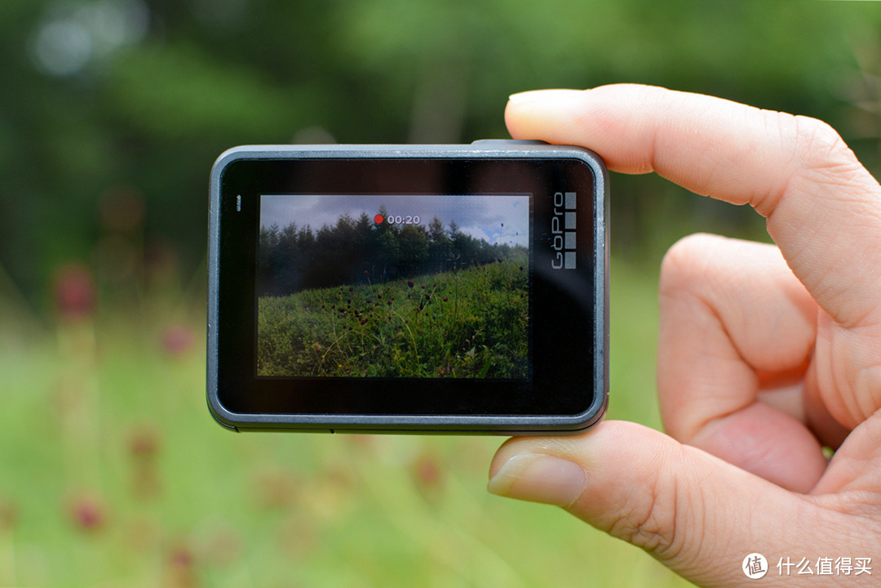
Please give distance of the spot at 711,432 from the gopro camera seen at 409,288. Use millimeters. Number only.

63

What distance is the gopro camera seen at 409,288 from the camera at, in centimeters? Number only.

12.4

